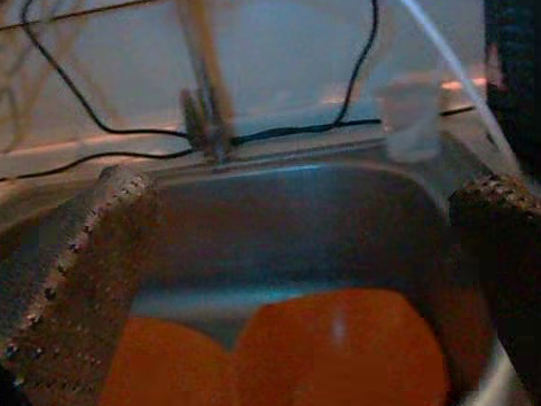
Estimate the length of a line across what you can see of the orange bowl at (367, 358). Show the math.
True size ≈ 18.8 cm
Endpoints: (233, 358), (444, 358)
Size in pixels = 444 - 233 = 211 px
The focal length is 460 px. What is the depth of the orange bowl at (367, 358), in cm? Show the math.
Depth = focal length * true size / size in pixels = 460 * 18.8 / 211 = 41.0 cm
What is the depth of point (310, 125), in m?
0.587
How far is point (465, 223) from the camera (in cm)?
9.5
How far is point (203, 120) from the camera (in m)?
0.522
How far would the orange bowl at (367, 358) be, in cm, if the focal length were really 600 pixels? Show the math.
Depth = focal length * true size / size in pixels = 600 * 18.8 / 211 = 53.5 cm
